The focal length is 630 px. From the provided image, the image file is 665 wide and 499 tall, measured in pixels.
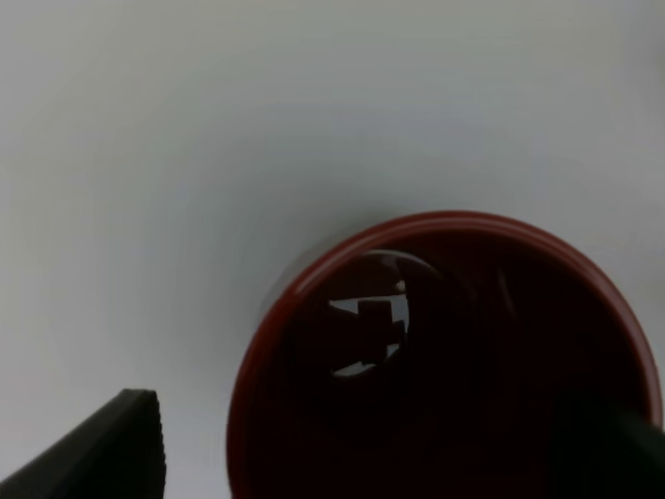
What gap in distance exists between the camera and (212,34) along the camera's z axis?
19.1 cm

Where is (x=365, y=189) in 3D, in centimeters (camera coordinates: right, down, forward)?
(0.8, -2.0, 19.7)

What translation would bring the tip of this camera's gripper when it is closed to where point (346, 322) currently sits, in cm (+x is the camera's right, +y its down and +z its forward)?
(-0.1, -0.9, 7.0)

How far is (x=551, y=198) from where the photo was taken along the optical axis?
203 mm

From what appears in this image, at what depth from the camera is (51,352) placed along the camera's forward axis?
19.0cm

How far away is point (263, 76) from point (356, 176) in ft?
0.14

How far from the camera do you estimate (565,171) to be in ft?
0.67

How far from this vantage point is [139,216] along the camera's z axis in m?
0.19

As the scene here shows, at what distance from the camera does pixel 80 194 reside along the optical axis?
0.19 metres

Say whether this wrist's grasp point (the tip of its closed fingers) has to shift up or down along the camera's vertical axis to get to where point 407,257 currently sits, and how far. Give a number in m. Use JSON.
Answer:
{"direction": "up", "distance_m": 0.029}

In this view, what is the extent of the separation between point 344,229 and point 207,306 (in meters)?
0.05

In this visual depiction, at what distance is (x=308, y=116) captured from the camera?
7.65 inches

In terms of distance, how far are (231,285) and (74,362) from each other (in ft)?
0.17

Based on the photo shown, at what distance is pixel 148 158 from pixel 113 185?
0.043ft

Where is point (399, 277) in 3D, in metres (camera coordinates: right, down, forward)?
(0.019, 0.007, 0.193)

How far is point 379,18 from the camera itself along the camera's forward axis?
19.5 cm

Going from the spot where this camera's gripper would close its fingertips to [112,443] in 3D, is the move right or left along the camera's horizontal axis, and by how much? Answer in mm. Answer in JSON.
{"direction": "left", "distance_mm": 39}

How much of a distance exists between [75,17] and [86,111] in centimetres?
2.8

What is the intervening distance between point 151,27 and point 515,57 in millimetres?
112

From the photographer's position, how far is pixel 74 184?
18.9 cm

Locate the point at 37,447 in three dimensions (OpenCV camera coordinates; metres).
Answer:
(-0.090, 0.058, 0.191)

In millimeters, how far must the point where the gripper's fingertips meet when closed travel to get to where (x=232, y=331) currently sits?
81
